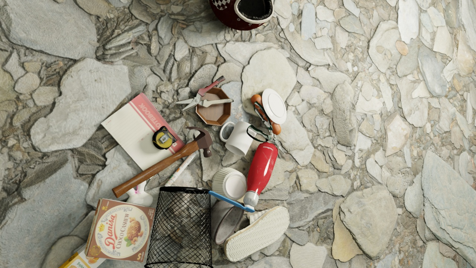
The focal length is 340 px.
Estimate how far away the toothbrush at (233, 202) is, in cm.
97.8
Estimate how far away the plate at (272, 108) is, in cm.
120.1
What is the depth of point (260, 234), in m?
1.094
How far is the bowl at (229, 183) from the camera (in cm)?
108.8
